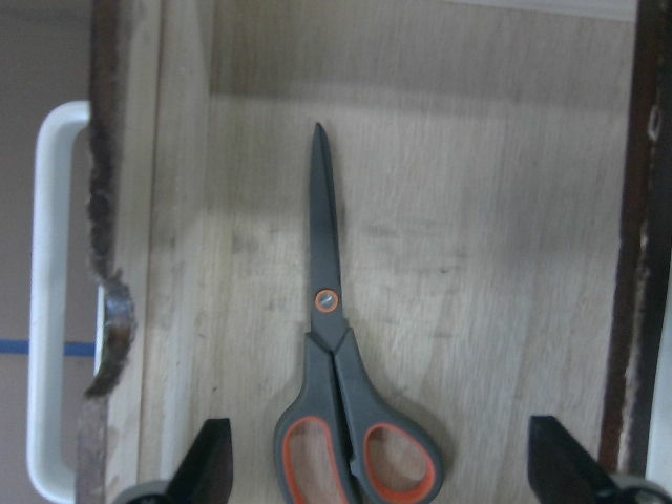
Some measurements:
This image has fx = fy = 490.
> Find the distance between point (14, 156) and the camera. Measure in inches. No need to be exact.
13 in.
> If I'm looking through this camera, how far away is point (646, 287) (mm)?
146 mm.
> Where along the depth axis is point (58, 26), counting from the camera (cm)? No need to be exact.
32 cm.
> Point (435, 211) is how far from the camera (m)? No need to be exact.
0.23 m.
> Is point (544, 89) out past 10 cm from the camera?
Yes.
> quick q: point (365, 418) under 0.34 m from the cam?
Yes.
